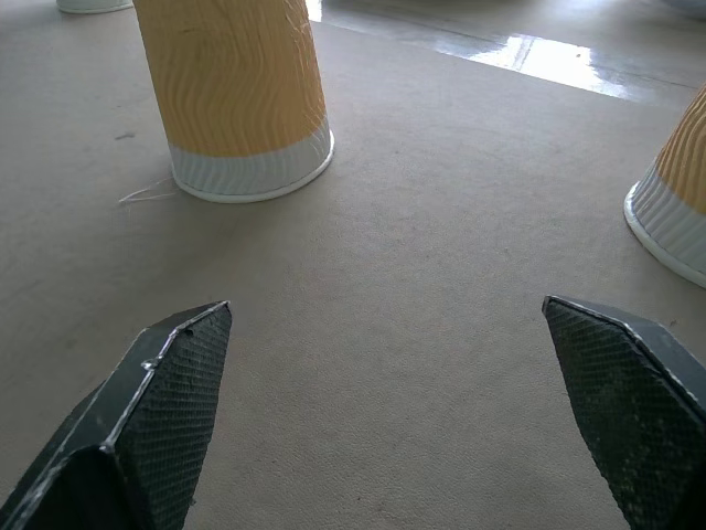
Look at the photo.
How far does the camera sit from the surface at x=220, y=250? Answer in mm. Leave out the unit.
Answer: 168
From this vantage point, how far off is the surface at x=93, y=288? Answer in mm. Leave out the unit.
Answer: 155
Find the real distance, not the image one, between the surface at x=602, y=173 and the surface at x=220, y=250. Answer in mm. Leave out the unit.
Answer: 169
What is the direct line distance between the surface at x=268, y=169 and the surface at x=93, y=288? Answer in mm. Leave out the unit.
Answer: 81
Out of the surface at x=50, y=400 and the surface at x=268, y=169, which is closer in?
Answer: surface at x=50, y=400
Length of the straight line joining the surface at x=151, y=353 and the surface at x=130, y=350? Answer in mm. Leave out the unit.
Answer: 4
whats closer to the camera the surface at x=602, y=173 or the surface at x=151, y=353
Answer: surface at x=151, y=353
